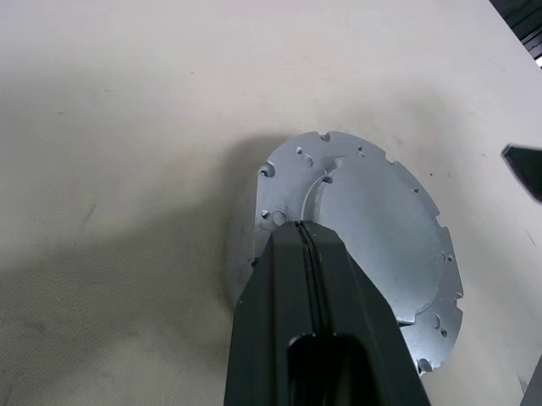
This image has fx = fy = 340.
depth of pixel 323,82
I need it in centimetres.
~19.6 cm.
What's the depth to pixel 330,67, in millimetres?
~205 mm.
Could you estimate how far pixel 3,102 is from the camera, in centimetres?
~11.0 cm.
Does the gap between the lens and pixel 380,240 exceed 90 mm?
Yes.
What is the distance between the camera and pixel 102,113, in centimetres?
~12.5 cm.
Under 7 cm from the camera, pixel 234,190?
No.
